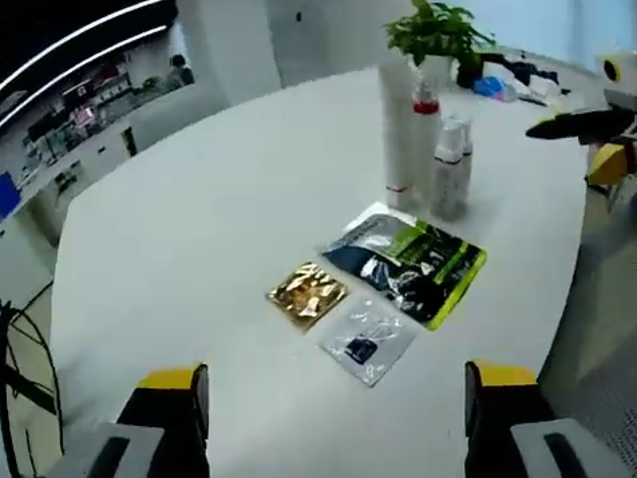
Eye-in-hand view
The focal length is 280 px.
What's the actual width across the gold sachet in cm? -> 6.0
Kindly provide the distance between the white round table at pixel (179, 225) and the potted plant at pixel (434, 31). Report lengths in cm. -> 101.1
